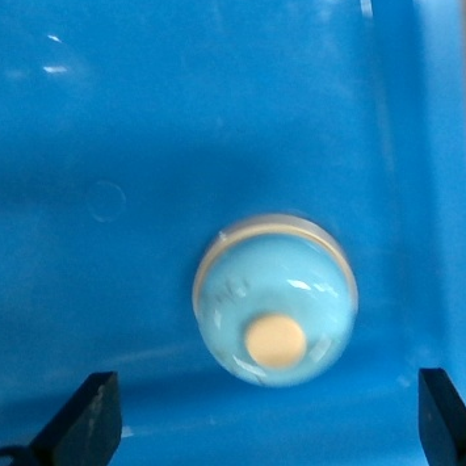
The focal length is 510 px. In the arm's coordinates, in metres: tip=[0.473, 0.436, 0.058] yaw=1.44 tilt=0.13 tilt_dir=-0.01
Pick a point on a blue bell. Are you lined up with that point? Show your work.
Blue bell: at (275, 298)
Spot straight below the gripper: (270, 353)
Error right in the picture ~ 0.003 m
Error up in the picture ~ 0.018 m
Picture right, in the arm's axes = (cos(yaw), sin(yaw)) = (cos(1.44), sin(1.44)) = (0.130, 0.991)
Picture up, in the arm's axes = (-sin(yaw), cos(yaw)) = (-0.991, 0.130)
Move = error right * picture right + error up * picture up = 0.003 * (0.130, 0.991) + 0.018 * (-0.991, 0.130) = (-0.017, 0.005) m
Goal = tip + move = (0.473, 0.436) + (-0.017, 0.005) = (0.456, 0.441) m
Length of the move = sqrt((-0.017)**2 + 0.005**2) = 0.018 m
Lined up (within 0.02 m)? 0.018 < 0.02, so yes
